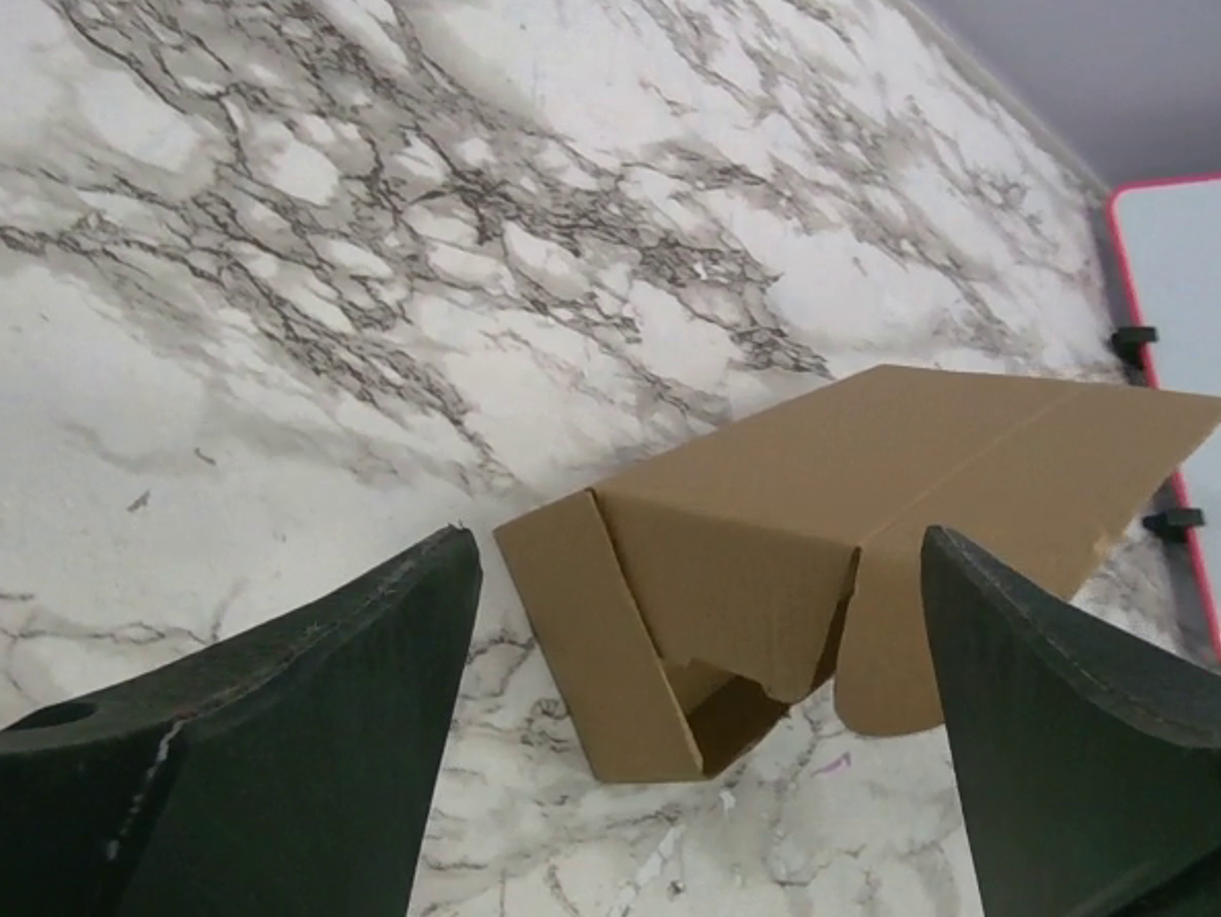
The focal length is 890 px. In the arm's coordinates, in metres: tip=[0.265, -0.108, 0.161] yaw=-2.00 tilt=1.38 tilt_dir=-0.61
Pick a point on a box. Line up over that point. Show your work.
Box: at (716, 576)
Going straight down, the gripper lands at: (346, 668)
Error right in the picture ≈ 0.060 m
Error up in the picture ≈ 0.020 m
Picture right, in the arm's axes = (cos(yaw), sin(yaw)) = (cos(-2.00), sin(-2.00)) = (-0.416, -0.909)
Picture up, in the arm's axes = (-sin(yaw), cos(yaw)) = (0.909, -0.416)
Move = error right * picture right + error up * picture up = 0.060 * (-0.416, -0.909) + 0.020 * (0.909, -0.416) = (-0.007, -0.063) m
New position = tip + move = (0.265, -0.108) + (-0.007, -0.063) = (0.258, -0.171) m
Distance to move = sqrt((-0.007)^2 + (-0.063)^2) = 0.063 m
Lined up before the move (within 0.02 m)? 0.063 >= 0.02, so no
